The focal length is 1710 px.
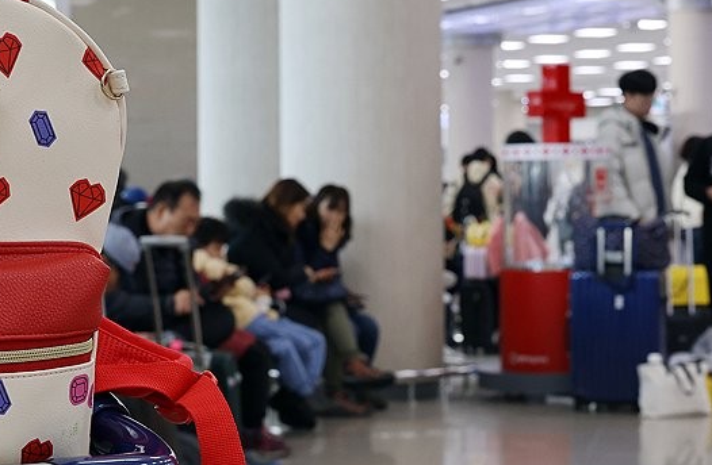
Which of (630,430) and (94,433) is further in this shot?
(630,430)

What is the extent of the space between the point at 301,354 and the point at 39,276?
23.7 ft

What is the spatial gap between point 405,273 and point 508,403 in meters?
1.01

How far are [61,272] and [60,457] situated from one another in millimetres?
163

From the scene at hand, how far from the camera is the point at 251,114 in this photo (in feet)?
41.0

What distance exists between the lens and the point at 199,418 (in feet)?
4.97

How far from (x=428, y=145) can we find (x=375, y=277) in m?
0.87

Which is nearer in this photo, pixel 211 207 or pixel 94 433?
pixel 94 433

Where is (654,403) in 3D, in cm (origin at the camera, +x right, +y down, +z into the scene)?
(161, 92, 923)

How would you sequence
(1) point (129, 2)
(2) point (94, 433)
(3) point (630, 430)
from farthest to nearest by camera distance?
(1) point (129, 2) > (3) point (630, 430) > (2) point (94, 433)

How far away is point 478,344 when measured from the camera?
570 inches

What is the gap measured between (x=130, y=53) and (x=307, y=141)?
11.5 meters

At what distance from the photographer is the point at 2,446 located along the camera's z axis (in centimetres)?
141

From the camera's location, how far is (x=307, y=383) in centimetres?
847

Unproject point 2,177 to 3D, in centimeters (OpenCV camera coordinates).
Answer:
(-29, -5, 141)

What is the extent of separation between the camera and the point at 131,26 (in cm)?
2136

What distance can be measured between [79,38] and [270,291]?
777cm

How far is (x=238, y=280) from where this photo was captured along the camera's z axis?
8.20 meters

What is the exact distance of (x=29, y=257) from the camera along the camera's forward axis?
142cm

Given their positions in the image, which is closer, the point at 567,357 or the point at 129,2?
the point at 567,357

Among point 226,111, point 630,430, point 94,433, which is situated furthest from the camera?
point 226,111

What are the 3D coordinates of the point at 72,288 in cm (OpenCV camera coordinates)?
(-24, 5, 143)

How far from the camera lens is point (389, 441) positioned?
8.43 meters
